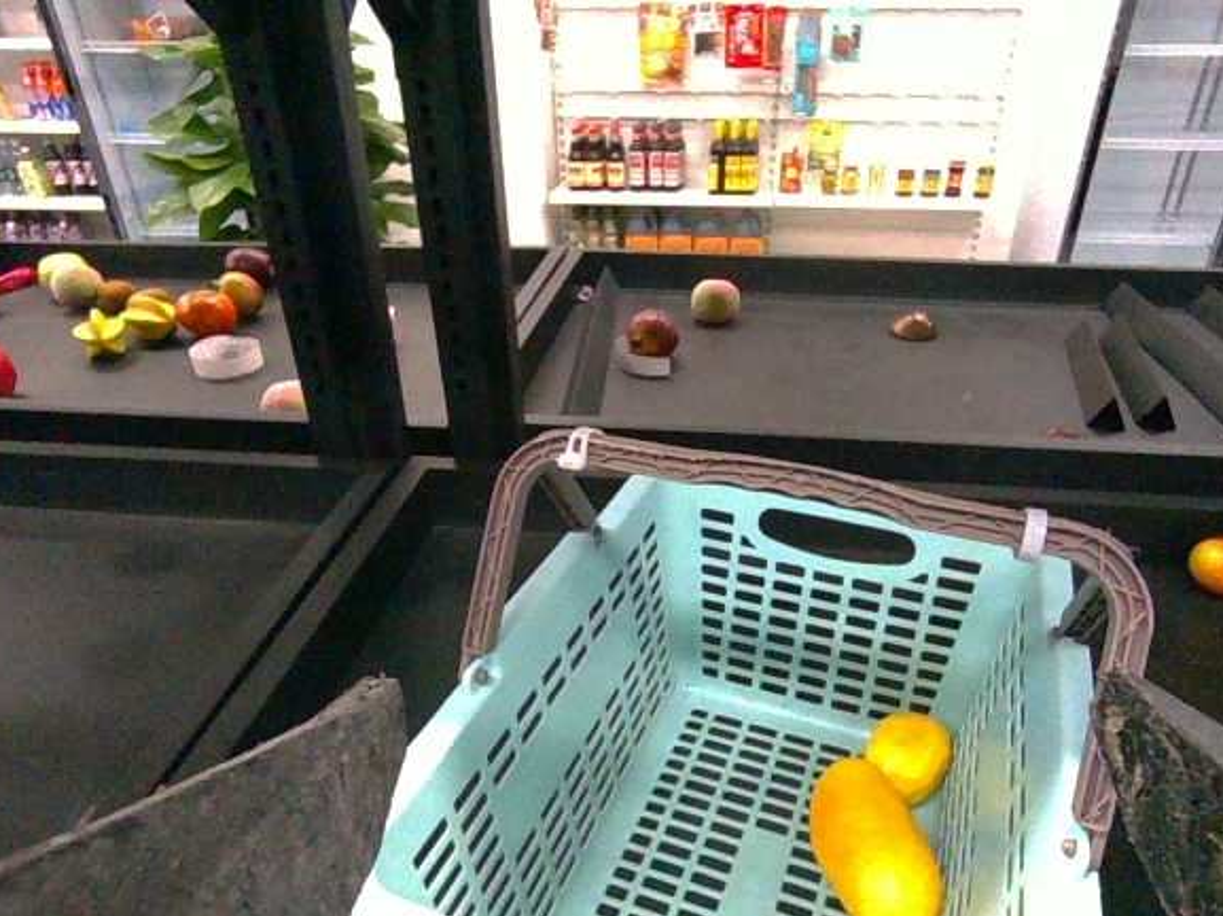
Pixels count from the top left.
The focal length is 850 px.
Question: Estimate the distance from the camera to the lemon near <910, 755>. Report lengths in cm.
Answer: 56.7 centimetres.

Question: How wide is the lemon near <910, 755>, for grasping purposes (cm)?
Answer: 5.6 centimetres.

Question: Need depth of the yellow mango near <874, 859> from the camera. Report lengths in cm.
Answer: 49.5 centimetres.

